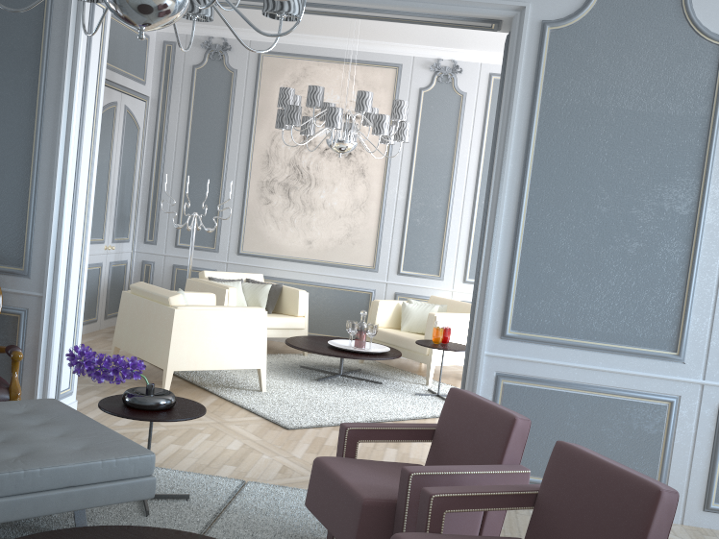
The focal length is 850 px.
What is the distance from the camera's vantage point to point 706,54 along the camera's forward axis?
375 cm

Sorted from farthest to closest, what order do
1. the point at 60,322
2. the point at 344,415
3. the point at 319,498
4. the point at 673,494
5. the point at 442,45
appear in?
1. the point at 442,45
2. the point at 344,415
3. the point at 60,322
4. the point at 319,498
5. the point at 673,494

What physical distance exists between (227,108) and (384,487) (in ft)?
18.2

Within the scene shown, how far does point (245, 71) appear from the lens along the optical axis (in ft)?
25.2

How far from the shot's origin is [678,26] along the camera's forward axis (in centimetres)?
376

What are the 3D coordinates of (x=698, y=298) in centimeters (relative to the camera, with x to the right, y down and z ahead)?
(151, 13, 381)

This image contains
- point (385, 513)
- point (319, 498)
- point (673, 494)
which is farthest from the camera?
point (319, 498)

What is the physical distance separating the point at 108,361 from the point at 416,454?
1.89 metres

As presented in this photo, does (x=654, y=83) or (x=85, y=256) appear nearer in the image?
(x=654, y=83)

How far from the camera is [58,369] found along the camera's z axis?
4.25 metres

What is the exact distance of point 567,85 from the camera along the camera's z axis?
383 cm

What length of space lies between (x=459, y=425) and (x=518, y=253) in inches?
43.2

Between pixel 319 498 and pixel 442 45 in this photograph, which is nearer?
pixel 319 498

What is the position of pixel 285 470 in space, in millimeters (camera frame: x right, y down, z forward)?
(-350, 944, 3988)

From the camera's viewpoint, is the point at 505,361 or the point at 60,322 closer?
the point at 505,361

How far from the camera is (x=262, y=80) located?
25.1ft

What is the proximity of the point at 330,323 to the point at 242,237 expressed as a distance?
1110 millimetres

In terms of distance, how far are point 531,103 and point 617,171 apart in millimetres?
493

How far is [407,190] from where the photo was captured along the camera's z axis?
756cm

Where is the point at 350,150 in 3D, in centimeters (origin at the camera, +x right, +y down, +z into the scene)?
(-7, -86, 620)

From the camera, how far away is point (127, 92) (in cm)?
726

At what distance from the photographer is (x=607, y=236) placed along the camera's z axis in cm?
384

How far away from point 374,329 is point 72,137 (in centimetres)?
281
